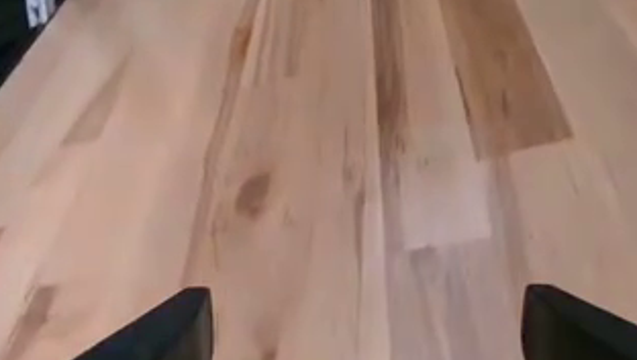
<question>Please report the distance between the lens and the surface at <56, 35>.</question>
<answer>approximately 60.8 cm</answer>
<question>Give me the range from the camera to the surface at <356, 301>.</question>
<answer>approximately 26.1 cm</answer>
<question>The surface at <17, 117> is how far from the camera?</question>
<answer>approximately 49.8 cm</answer>
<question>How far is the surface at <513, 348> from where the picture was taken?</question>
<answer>approximately 22.5 cm</answer>
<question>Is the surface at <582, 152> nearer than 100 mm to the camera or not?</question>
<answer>nope</answer>
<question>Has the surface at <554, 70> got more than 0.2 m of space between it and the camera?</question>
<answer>yep</answer>
